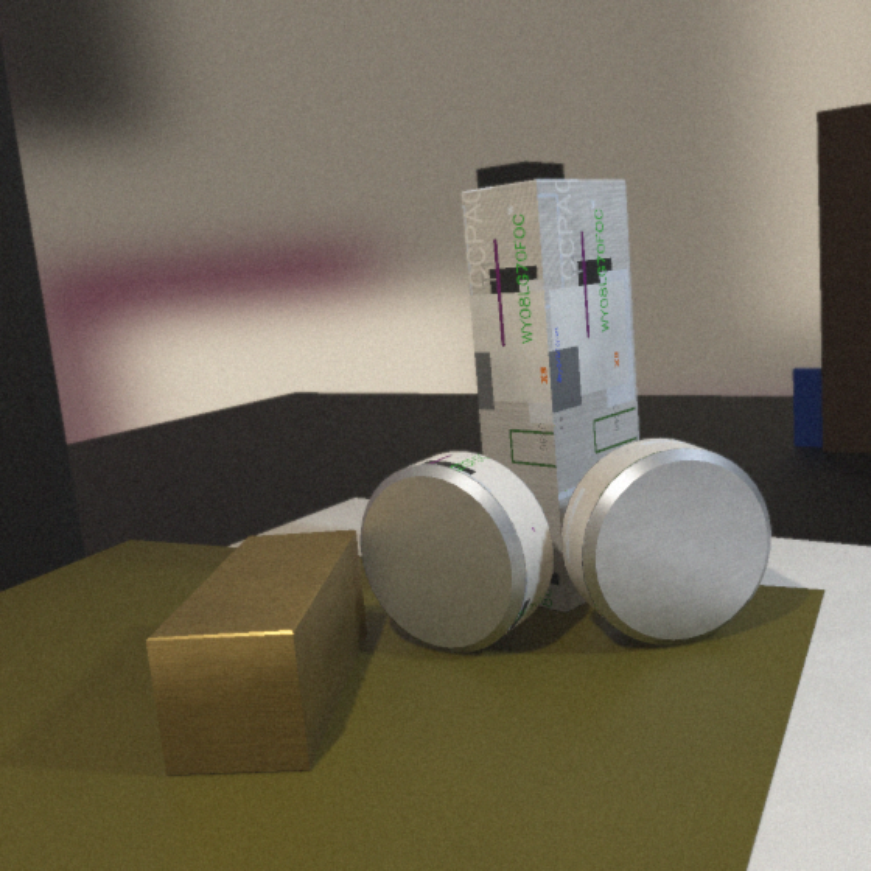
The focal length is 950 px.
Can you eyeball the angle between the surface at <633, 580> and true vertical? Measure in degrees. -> 0°
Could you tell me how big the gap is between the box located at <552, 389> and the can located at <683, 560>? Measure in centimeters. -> 2.3 cm
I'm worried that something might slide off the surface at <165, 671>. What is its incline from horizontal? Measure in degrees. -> 90°
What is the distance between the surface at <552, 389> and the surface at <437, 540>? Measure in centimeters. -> 8.9 cm
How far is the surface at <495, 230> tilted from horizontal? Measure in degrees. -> 90°
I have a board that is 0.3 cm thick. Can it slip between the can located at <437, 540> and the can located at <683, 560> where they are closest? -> yes
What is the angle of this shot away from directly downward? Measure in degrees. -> 80°
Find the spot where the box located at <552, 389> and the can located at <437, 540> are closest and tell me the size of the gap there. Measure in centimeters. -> 2.8 cm
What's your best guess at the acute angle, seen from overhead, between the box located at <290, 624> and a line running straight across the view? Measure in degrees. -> 85°
